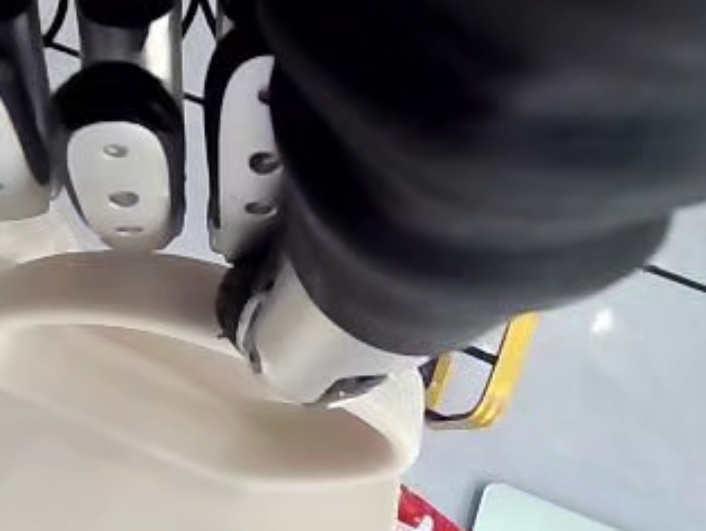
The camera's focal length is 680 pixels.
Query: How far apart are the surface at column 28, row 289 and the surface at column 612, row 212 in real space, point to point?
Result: It's about 9.6 centimeters.
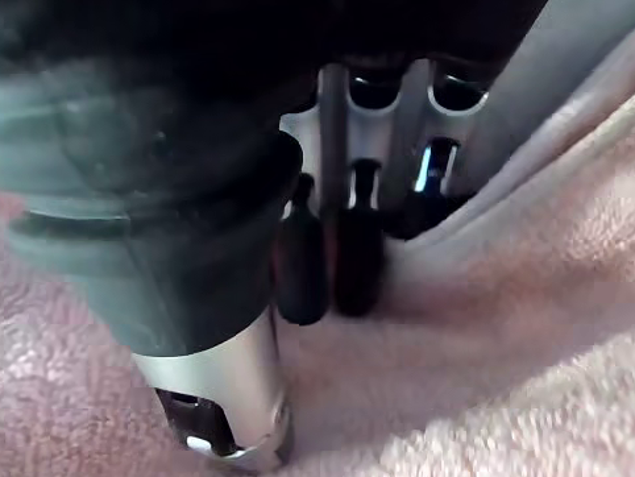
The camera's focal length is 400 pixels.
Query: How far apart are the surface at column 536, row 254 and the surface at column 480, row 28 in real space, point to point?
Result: It's about 5.6 centimeters.
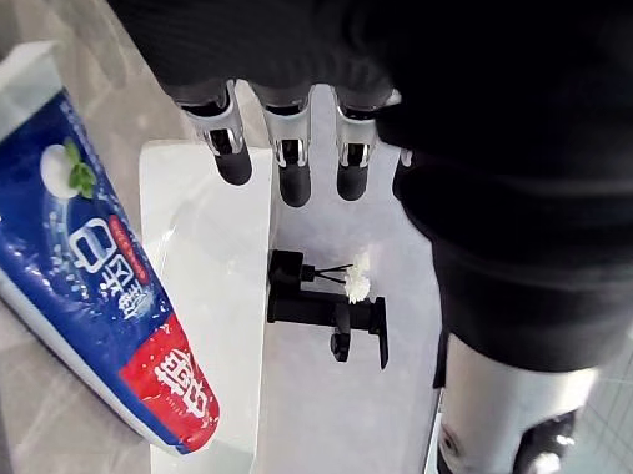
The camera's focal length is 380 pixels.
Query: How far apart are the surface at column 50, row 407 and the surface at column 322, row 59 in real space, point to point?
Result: It's about 10.7 centimeters.
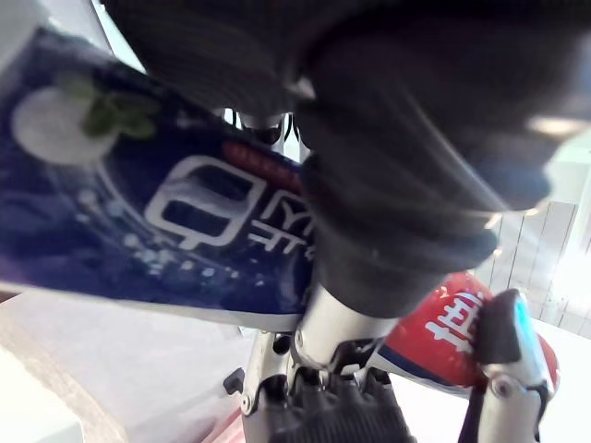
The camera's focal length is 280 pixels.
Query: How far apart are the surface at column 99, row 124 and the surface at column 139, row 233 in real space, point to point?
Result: It's about 2.6 centimeters.
